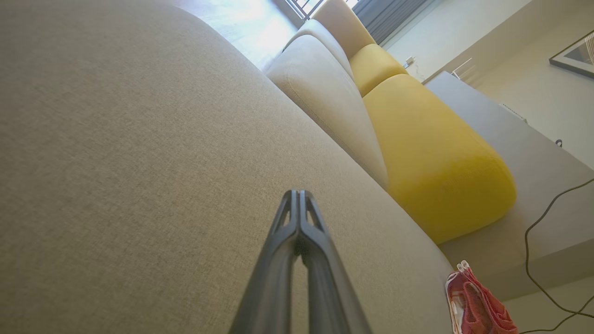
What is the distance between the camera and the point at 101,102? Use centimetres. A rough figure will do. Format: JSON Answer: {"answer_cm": 18}
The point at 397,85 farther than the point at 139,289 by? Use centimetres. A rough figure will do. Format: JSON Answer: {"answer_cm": 122}
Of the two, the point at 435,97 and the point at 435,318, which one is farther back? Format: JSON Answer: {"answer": "point at 435,97"}
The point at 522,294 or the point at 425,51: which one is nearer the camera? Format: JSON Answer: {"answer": "point at 522,294"}
